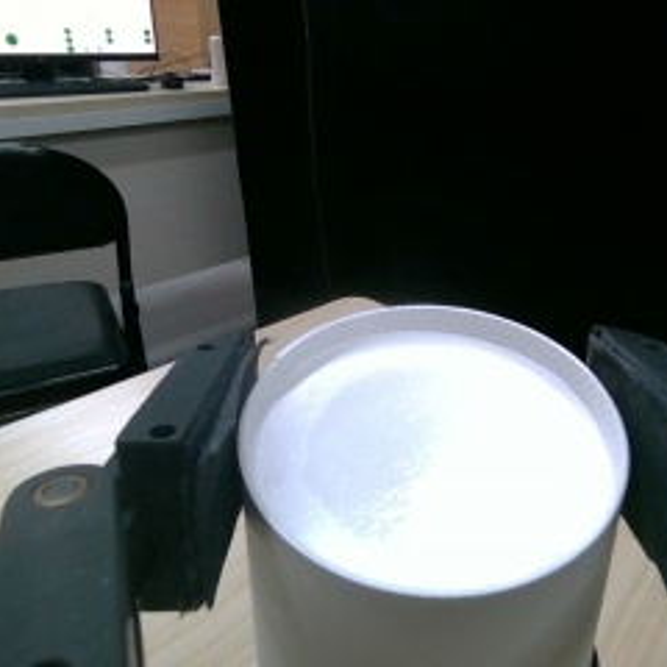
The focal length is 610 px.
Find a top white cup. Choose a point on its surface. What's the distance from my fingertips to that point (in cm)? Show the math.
Where the fingertips would meet: at (415, 373), depth ≈ 11.4 cm
Top white cup: at (429, 473), depth ≈ 8.3 cm
Forward = object depth - fingertip depth = 8.3 - 11.4 = -3.1 cm
Right of the fingertips ≈ -0.1 cm
Down from the fingertips ≈ 1.2 cm
Straight-line distance = sqrt(forward^2 + right^2 + down^2) = sqrt((-3.1)^2 + (-0.1)^2 + 1.2^2) = 3.3 cm
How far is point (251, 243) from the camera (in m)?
1.460
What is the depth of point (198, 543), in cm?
7.3
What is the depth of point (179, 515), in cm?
7.0
